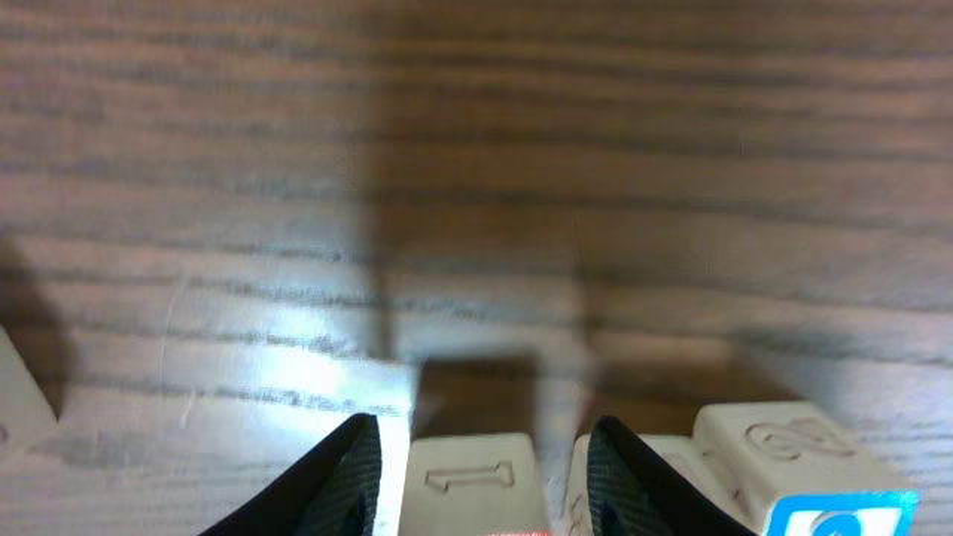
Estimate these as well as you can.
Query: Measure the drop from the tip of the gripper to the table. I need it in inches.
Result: The tips are 0.8 inches up.
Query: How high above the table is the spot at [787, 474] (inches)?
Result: Its height is 1.0 inches.
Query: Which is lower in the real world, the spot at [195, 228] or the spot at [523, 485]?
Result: The spot at [195, 228] is lower.
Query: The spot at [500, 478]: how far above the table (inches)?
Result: Its height is 0.7 inches.
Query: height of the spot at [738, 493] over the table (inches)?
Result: It's 0.9 inches up.
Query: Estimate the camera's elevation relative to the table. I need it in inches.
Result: It's 3.9 inches up.
